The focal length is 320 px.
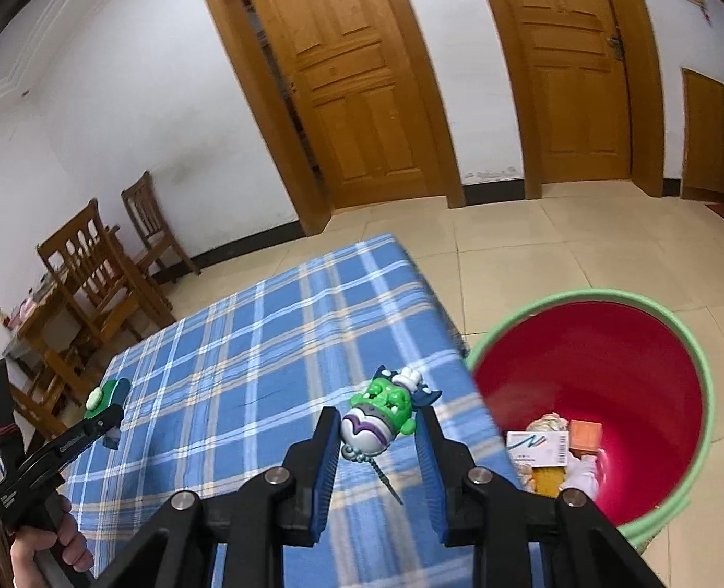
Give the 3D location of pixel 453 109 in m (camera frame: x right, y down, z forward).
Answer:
(0.439, -0.944, 1.377)

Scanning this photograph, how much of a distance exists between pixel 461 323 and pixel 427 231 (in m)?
0.702

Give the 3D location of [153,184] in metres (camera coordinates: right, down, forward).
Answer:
(-1.508, -0.847, 1.886)

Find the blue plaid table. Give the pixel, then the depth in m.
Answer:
[250, 348], 0.342 m

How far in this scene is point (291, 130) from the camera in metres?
1.775

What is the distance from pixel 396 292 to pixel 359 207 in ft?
6.211

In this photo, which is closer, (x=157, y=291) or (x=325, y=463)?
(x=325, y=463)

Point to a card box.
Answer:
(537, 447)

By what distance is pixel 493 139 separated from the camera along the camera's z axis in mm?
1434

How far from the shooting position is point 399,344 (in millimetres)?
274

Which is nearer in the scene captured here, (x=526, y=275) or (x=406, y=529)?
(x=406, y=529)

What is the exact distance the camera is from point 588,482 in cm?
27.0

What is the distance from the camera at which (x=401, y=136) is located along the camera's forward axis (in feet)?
5.743

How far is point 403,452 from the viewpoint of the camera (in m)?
0.193

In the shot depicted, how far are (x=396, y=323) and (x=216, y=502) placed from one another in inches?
9.62

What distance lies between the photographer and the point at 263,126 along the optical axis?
1.591 m

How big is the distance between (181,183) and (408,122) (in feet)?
4.999

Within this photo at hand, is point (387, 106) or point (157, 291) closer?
point (387, 106)

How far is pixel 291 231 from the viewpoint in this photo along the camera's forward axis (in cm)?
203.0
